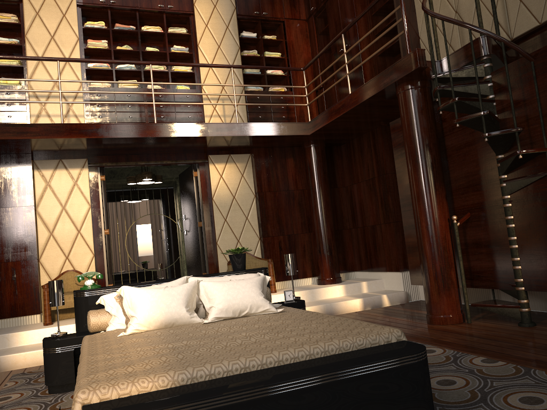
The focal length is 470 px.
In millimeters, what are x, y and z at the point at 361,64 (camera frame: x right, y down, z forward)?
(910, -1449, 4877)

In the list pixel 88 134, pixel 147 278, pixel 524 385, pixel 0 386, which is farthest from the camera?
pixel 147 278

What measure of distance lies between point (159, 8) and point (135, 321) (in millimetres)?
4863

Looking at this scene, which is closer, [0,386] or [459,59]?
[0,386]

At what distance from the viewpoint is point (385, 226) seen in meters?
5.98

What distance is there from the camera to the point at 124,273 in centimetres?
755

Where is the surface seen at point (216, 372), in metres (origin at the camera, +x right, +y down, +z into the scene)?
(-0.23, 0.67, 1.90)

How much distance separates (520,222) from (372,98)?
184 centimetres

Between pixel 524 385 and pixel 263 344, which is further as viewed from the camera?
pixel 524 385

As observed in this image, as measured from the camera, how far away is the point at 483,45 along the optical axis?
389cm

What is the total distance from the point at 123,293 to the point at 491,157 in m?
3.08

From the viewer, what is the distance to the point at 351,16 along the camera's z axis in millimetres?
6052

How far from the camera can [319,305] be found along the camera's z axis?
17.4 feet

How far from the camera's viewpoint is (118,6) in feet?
20.3

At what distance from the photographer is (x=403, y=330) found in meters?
4.10

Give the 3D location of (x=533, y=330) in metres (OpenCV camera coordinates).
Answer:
(1.96, 0.94, 3.57)

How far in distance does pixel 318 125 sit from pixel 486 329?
304 cm

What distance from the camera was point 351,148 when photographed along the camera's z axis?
6.62 metres

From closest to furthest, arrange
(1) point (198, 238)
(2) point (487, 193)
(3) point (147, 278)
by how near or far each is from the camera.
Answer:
(2) point (487, 193) < (1) point (198, 238) < (3) point (147, 278)

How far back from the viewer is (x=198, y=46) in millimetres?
6440

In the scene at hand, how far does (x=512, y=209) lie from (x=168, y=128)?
11.8 feet

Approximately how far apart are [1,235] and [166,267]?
2923mm

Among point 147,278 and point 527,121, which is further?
point 147,278
